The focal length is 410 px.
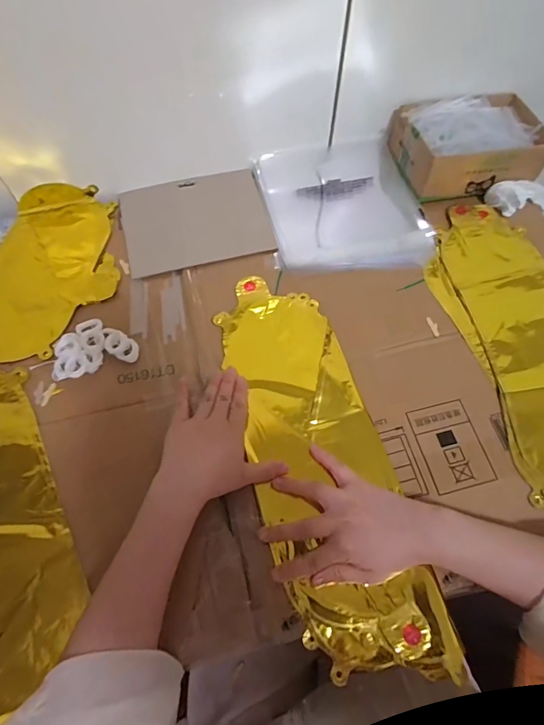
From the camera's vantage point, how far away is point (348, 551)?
1.189ft

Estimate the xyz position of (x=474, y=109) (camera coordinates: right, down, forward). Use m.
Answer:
(0.270, -0.338, 0.546)

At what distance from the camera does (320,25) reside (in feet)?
1.626

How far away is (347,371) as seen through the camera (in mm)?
470

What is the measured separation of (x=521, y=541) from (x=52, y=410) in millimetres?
485

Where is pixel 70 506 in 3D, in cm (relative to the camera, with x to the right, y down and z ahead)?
(-20.1, 14.3, 40.7)

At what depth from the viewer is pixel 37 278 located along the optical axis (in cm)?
53.1

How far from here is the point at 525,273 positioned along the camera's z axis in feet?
1.713

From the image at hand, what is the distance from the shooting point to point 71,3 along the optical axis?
17.39 inches

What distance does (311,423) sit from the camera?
0.447 metres

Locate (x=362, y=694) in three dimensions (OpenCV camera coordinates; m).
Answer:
(0.089, 0.328, 0.405)

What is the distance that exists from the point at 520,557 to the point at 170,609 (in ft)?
1.038

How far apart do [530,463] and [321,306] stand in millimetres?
289

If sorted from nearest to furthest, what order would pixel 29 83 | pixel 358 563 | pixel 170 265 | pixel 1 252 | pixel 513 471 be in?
pixel 358 563
pixel 513 471
pixel 29 83
pixel 1 252
pixel 170 265

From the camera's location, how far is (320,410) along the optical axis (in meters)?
0.450

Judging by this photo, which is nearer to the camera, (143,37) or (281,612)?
(281,612)

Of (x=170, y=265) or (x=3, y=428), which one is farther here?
(x=170, y=265)

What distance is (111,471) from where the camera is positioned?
42.4cm

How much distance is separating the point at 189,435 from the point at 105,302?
0.222 meters

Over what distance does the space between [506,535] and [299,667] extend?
0.271 meters

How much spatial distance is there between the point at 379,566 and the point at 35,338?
447 millimetres

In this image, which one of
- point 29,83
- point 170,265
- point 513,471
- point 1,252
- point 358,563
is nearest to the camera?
point 358,563

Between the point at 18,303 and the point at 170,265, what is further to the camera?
the point at 170,265
